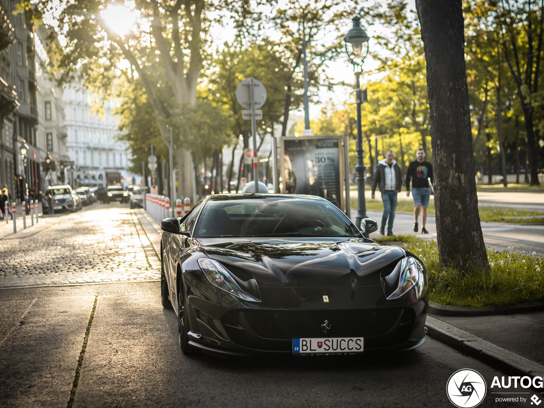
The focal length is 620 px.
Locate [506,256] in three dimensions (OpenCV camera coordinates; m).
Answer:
(3.09, 0.70, 8.07)

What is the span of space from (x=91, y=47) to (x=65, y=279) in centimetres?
2040

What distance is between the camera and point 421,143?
60.4 meters

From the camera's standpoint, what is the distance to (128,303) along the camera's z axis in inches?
282

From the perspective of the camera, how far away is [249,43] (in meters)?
27.7

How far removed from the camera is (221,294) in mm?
4207

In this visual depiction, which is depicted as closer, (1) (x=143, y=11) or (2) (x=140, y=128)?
(1) (x=143, y=11)

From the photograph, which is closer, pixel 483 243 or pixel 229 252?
pixel 229 252

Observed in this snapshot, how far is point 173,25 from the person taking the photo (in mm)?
26990

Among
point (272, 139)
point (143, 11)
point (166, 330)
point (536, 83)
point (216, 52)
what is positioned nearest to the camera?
point (166, 330)

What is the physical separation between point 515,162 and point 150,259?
6858 cm

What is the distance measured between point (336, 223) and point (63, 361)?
2641 millimetres

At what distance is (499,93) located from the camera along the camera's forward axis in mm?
45669

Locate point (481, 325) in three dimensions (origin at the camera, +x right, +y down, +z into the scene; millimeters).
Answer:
(1870, 1079, 5454)

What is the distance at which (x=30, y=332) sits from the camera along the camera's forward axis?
18.8 ft

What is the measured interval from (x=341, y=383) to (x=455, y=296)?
2.70 m

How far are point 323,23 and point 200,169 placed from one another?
24003 millimetres

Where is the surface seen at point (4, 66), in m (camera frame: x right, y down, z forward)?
(-20.91, -10.78, 48.54)

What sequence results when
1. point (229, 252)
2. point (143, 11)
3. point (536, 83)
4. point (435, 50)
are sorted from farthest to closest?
point (536, 83) → point (143, 11) → point (435, 50) → point (229, 252)

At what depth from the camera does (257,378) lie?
165 inches

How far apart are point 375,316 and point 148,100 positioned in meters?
37.7

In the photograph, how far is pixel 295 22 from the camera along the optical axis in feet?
90.9

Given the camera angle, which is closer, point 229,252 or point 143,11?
point 229,252
